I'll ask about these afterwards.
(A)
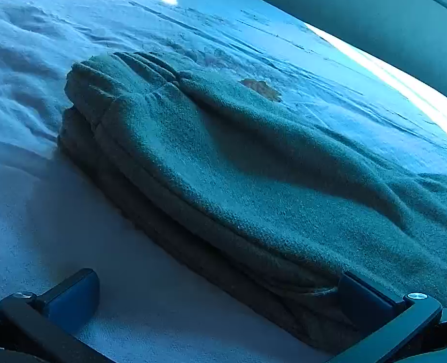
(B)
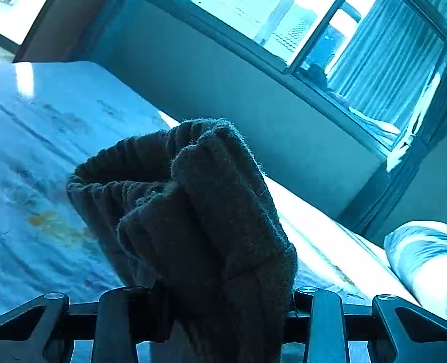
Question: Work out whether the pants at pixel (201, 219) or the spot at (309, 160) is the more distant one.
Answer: The spot at (309, 160) is the farther one.

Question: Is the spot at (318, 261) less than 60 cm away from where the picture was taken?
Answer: No

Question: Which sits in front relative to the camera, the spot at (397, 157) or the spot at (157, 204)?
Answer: The nearer one is the spot at (157, 204).

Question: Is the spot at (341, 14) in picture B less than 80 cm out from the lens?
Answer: No

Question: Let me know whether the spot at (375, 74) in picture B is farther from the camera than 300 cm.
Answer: No

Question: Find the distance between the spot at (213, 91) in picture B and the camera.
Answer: That's 171.1 cm.

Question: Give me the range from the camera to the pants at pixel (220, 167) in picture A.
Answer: Maybe 21.2 cm.

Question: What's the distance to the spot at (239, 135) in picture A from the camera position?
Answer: Around 24.0 cm.

